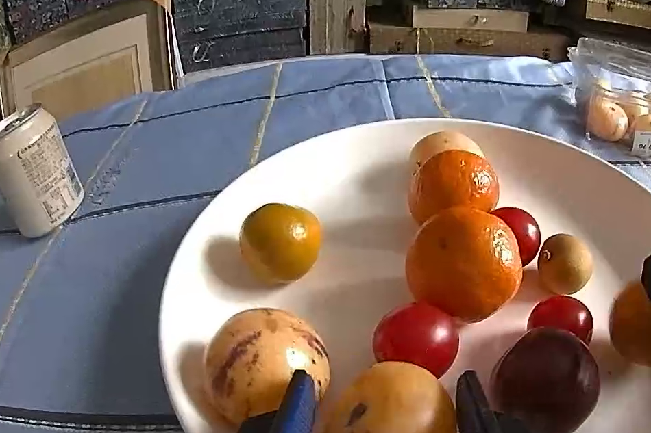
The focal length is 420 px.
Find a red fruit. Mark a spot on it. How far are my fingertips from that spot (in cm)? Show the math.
Where the fingertips would meet: pixel (385, 384), depth ≈ 13.1 cm
Red fruit: pixel (415, 332), depth ≈ 14.5 cm
Ahead = object depth - fingertip depth = 14.5 - 13.1 = 1.4 cm
Right of the fingertips ≈ 1.0 cm
Down from the fingertips ≈ -1.5 cm
Total distance = √(ahead² + right² + down²) = √(1.4² + 1.0² + (-1.5)²) = 2.3 cm
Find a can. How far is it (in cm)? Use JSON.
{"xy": [31, 165], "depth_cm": 20.5}
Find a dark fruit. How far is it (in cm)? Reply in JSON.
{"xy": [545, 382], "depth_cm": 12.1}
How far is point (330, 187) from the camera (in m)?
0.239
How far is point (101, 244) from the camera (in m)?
0.232
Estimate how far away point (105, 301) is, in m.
0.198
